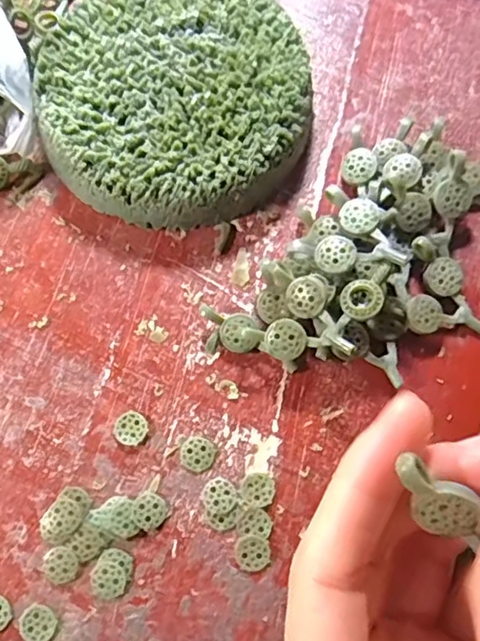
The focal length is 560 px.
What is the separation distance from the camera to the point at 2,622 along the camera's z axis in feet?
0.572

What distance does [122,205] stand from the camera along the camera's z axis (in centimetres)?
20.7

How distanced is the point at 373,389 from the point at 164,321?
0.080 metres

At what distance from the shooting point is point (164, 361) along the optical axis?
0.203 metres

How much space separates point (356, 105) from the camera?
23.6 cm

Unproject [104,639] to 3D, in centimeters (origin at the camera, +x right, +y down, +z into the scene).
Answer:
(-4.4, 10.3, 17.6)

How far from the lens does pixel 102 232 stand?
8.50 inches

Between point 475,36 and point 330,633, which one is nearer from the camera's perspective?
point 330,633

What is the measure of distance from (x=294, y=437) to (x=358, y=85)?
0.484ft

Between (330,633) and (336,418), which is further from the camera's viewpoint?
(336,418)

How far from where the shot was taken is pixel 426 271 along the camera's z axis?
0.682 feet

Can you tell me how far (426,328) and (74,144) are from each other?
0.467 feet

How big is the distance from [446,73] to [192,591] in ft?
0.737

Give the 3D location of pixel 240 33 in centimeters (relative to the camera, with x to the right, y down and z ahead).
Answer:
(0.0, -10.8, 21.6)

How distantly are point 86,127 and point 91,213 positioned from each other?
0.104 ft

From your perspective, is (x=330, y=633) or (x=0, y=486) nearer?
(x=330, y=633)

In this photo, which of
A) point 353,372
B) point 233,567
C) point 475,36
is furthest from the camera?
point 475,36

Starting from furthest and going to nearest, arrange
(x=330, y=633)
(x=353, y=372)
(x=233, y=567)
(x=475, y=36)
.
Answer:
(x=475, y=36), (x=353, y=372), (x=233, y=567), (x=330, y=633)

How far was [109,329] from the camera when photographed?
0.205 metres

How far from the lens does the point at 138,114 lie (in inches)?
8.03

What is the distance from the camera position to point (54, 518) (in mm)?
183

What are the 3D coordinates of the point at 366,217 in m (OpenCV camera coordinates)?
(0.044, -0.035, 0.197)

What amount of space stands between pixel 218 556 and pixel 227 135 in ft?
0.482
